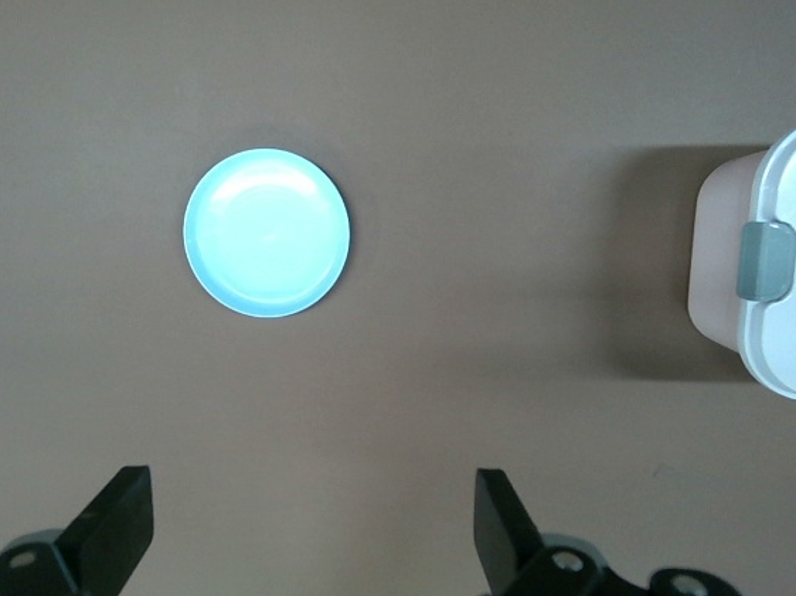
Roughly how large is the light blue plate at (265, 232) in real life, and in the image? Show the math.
True span ≈ 18.5 cm
Edges: (266, 149), (266, 316)
Span in the image = 316 - 149 = 167 px
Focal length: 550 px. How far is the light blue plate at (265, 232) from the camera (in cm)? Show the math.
Depth = focal length · true span / span in the image = 550 · 18.5 / 167 = 60.9 cm
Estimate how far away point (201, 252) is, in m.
0.622
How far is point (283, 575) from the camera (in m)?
0.680
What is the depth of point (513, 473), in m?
0.642
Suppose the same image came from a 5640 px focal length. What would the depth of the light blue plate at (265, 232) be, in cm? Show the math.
Depth = focal length · true span / span in the image = 5640 · 18.5 / 167 = 624.8 cm
